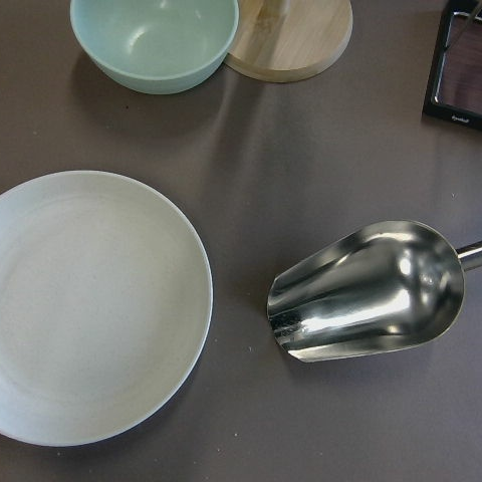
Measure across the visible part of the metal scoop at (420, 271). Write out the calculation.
True span: about 9.0 cm
Edges: (410, 221), (433, 337)
Apparent span = sqrt((433 - 410)^2 + (337 - 221)^2) = 118 px
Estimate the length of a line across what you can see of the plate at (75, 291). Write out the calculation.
True span: about 20.3 cm
Edges: (74, 171), (74, 444)
Apparent span = 444 - 171 = 273 px
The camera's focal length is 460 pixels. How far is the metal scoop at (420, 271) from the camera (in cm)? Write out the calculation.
Distance = focal length * true span / apparent span = 460 * 9.0 / 118 = 35.1 cm
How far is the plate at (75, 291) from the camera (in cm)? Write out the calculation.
Distance = focal length * true span / apparent span = 460 * 20.3 / 273 = 34.2 cm
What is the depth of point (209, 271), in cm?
36.6
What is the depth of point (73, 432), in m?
0.327
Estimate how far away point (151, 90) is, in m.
0.387
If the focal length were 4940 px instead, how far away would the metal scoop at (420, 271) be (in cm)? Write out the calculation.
Distance = focal length * true span / apparent span = 4940 * 9.0 / 118 = 376.8 cm
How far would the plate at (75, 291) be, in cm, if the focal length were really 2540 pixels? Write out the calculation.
Distance = focal length * true span / apparent span = 2540 * 20.3 / 273 = 188.9 cm
